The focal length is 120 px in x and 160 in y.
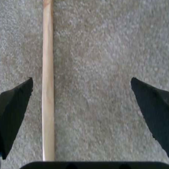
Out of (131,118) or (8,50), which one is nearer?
(131,118)

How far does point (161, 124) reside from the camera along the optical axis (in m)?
0.089

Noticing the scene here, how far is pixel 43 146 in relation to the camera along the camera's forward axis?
0.155m

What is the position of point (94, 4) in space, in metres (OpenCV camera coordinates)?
(0.012, -0.074, 0.149)

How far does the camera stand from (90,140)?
0.152m

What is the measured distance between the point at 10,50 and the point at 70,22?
4.26 inches

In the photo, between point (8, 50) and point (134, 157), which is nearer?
point (134, 157)

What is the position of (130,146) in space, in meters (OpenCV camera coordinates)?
(0.051, 0.052, 0.140)

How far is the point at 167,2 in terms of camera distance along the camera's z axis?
130 millimetres

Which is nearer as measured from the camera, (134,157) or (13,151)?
(134,157)

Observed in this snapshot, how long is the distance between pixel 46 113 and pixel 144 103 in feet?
0.375

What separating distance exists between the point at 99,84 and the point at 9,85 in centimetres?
14.5

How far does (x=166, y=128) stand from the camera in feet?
0.280

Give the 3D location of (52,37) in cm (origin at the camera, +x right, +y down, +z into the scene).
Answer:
(-4.5, -4.9, 16.3)

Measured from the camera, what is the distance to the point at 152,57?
0.134 meters

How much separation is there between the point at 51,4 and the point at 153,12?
12.6 cm

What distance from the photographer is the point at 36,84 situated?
172 mm

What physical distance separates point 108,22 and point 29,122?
15.3 centimetres

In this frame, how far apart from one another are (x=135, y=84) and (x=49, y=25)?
0.401ft

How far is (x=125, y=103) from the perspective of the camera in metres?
0.141

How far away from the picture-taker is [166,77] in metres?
0.131
